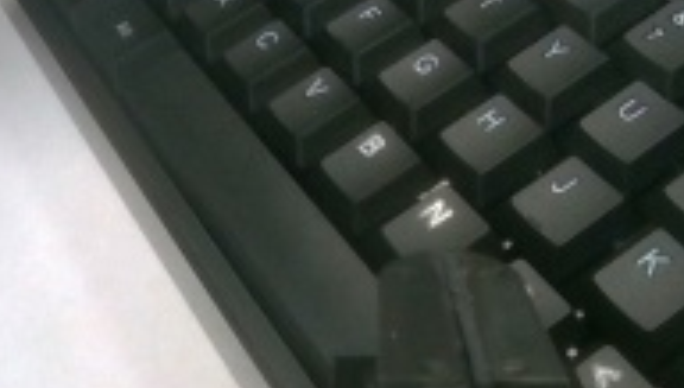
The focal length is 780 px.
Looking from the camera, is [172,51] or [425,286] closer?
[425,286]

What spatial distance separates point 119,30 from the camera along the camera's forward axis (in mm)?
171

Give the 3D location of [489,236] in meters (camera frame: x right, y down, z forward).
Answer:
(0.023, 0.007, 0.120)

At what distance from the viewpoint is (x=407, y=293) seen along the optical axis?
9.0 cm

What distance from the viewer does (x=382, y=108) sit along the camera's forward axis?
0.467 feet

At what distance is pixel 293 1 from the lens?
0.160 meters

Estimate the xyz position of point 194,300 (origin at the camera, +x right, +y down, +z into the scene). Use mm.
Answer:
(-28, 21, 149)

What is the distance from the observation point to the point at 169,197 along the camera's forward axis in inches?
5.72

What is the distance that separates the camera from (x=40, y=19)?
0.186m

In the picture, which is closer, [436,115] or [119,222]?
[436,115]

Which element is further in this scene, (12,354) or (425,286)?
(12,354)

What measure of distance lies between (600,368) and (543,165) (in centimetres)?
3.8

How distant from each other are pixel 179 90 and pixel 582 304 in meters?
0.089

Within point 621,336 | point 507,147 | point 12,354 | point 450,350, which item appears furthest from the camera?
point 12,354

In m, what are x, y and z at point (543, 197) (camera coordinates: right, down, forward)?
(0.032, 0.001, 0.120)

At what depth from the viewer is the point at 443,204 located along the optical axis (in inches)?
4.89

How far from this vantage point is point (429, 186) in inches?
5.10

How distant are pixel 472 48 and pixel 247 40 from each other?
0.147 feet

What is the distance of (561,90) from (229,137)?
0.060 m

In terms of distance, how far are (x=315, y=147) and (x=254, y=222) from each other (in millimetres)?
17

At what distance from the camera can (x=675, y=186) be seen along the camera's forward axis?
117mm

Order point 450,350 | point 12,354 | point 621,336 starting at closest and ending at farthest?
point 450,350 → point 621,336 → point 12,354

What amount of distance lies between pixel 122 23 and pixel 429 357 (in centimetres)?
12.2
